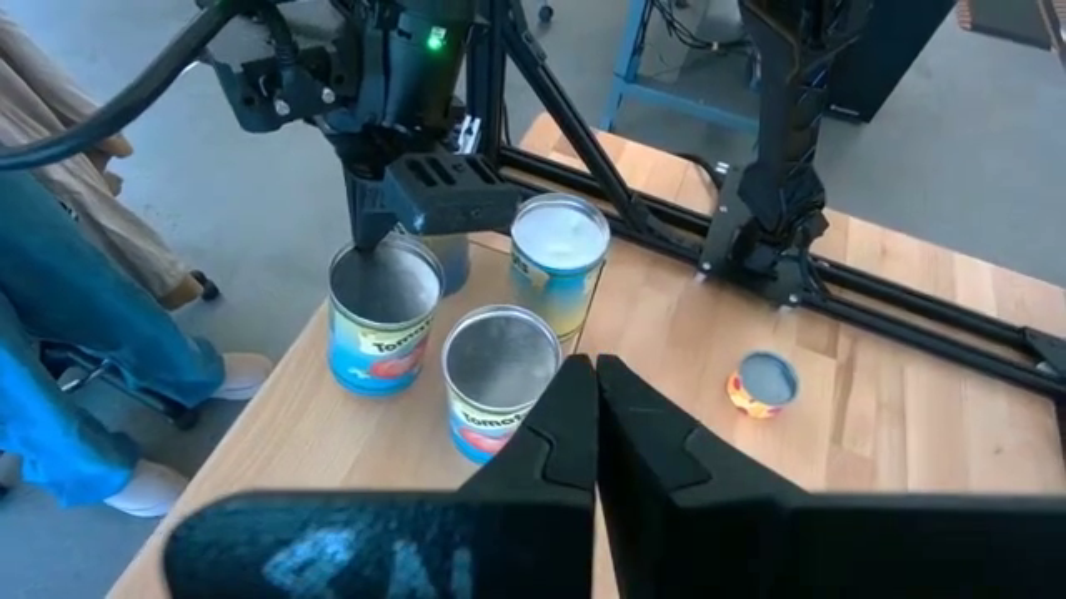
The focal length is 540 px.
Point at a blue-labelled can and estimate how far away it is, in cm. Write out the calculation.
Pixel: (387, 283)
Opposite edges: (331, 313), (432, 315)
Span in the image = sqrt((432 - 331)**2 + (315 - 313)**2) = 101 px
True span ~ 5.8 cm
Depth = focal length * true span / span in the image = 540 * 5.8 / 101 = 31.0 cm
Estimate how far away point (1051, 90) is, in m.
2.68
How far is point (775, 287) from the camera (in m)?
0.64
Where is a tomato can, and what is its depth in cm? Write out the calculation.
Pixel: (502, 358)
Opposite edges: (450, 426), (532, 313)
Span in the image = sqrt((532 - 450)**2 + (426 - 313)**2) = 140 px
True span ~ 8.6 cm
Depth = focal length * true span / span in the image = 540 * 8.6 / 140 = 33.2 cm
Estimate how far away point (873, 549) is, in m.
0.03
